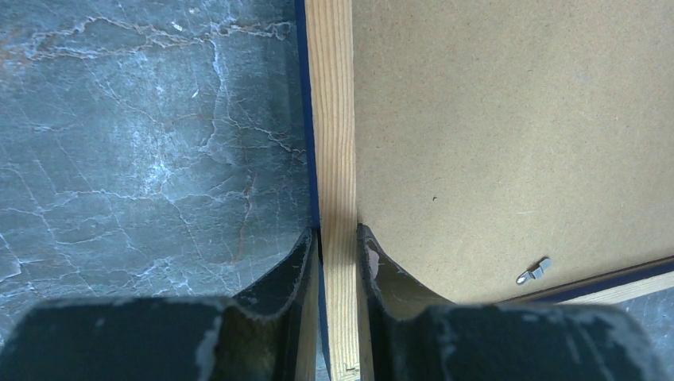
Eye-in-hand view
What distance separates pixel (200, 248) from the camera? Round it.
Approximately 14 centimeters.
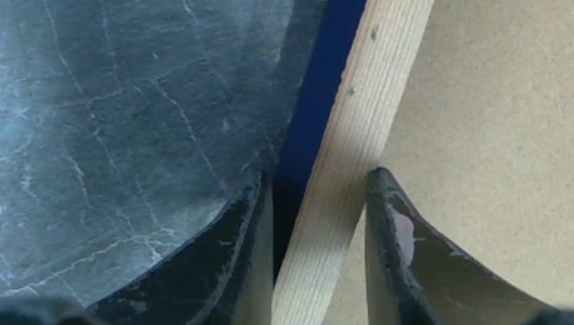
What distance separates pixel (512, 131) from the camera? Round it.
Approximately 16 centimeters.
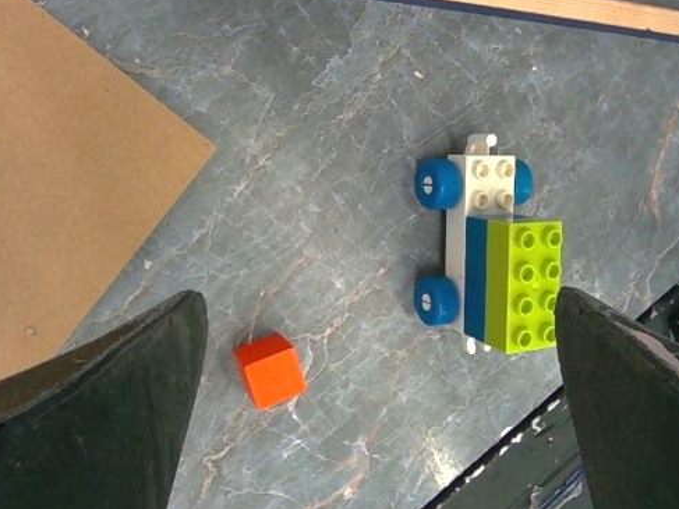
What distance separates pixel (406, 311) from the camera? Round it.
Approximately 34 centimeters.
